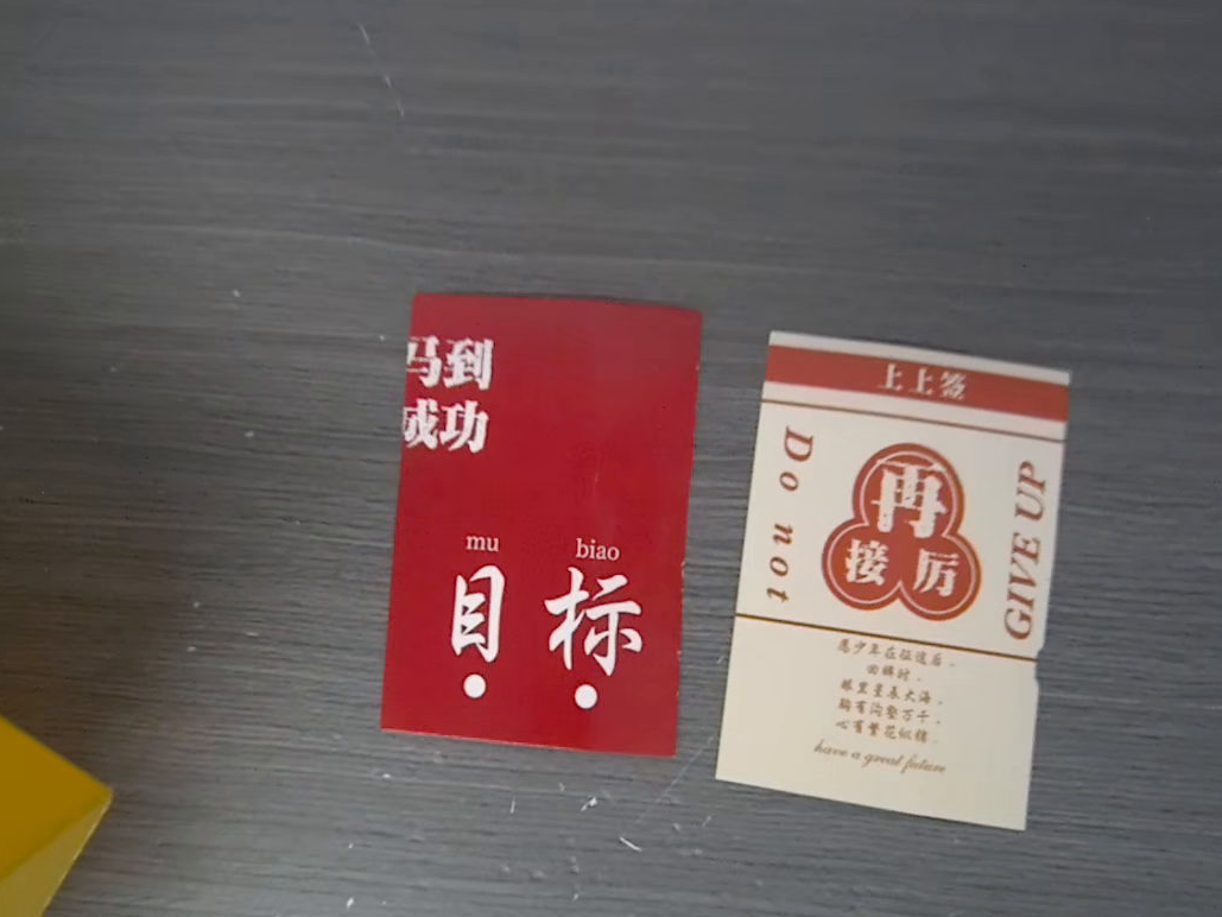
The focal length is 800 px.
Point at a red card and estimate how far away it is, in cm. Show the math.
Position in the image: (552, 392)
Edge pixels: (398, 514), (686, 531)
Size in the image = √((686 − 398)² + (531 − 514)²) = 289 px
Real size ≈ 9.6 cm
Depth = focal length × real size ÷ size in the image = 800 × 9.6 ÷ 289 = 26.6 cm
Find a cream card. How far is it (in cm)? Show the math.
Position in the image: (909, 447)
Edge pixels: (743, 561), (1049, 599)
Size in the image = √((1049 − 743)² + (599 − 561)²) = 308 px
Real size ≈ 9.8 cm
Depth = focal length × real size ÷ size in the image = 800 × 9.8 ÷ 308 = 25.5 cm
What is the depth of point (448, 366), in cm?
27.2
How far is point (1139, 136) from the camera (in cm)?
26.3
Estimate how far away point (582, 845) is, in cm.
26.2
